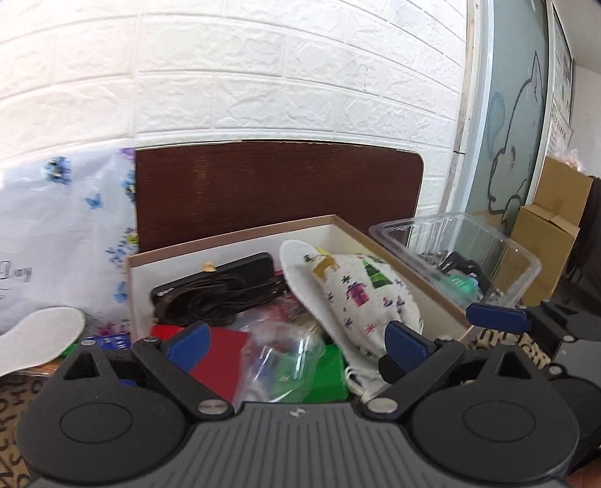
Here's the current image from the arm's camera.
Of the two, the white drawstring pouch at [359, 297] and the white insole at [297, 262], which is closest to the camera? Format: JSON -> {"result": "white drawstring pouch"}
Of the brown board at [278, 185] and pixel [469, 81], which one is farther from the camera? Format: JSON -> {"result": "pixel [469, 81]"}
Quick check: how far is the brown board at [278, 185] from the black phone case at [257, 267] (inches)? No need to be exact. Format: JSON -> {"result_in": 5}
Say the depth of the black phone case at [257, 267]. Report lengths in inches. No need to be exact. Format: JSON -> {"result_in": 12}
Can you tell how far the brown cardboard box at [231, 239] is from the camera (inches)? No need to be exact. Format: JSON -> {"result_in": 14}
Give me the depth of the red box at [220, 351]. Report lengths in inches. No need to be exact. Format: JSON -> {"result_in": 9}
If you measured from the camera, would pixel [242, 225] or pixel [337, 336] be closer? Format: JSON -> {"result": "pixel [337, 336]"}
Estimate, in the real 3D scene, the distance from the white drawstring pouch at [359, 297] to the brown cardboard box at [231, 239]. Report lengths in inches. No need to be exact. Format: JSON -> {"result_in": 7}
